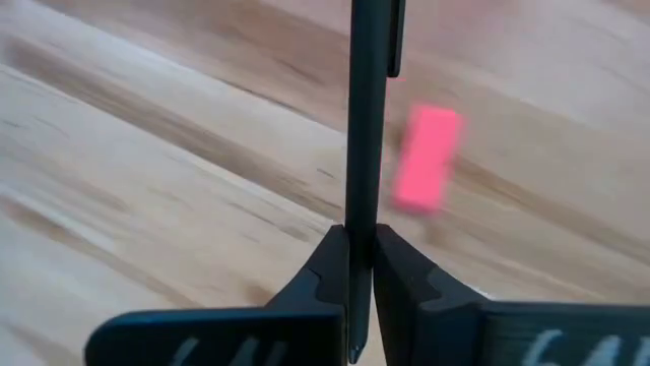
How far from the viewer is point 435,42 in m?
0.14

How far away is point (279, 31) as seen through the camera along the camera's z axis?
16.0 cm

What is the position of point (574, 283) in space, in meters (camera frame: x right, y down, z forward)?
(0.112, 0.046, 0.150)

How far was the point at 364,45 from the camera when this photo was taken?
7.9 centimetres

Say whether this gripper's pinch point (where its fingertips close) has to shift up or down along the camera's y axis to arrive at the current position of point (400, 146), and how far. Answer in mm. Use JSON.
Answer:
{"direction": "up", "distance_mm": 36}

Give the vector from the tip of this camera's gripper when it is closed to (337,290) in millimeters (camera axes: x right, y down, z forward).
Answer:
(-9, 2, -44)

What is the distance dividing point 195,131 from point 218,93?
26 mm

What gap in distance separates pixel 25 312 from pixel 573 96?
36.9 centimetres

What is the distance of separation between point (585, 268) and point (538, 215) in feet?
0.11

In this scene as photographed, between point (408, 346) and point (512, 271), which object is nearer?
point (408, 346)

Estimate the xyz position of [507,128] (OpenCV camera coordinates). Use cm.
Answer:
(7.8, -2.4, 14.5)

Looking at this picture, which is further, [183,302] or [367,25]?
[183,302]

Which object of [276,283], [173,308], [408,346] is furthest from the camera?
[173,308]

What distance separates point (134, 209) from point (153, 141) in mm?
46

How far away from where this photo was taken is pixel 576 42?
133 millimetres

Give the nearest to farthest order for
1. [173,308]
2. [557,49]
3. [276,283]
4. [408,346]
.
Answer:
[408,346], [557,49], [276,283], [173,308]

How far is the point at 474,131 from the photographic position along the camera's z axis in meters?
0.15

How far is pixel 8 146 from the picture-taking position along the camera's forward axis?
0.708 ft

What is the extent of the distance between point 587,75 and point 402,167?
0.08m

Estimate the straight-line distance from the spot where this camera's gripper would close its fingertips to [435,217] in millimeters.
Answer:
64

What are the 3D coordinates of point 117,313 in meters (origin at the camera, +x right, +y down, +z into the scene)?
(-0.144, 0.087, 0.220)

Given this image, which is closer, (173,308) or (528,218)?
(528,218)

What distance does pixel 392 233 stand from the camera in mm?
99

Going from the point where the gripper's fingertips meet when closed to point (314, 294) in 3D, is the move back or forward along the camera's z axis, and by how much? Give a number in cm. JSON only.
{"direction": "back", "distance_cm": 4.6}

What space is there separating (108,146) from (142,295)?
0.316ft

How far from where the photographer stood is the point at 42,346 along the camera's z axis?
0.24 metres

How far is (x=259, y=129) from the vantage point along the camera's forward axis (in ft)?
0.56
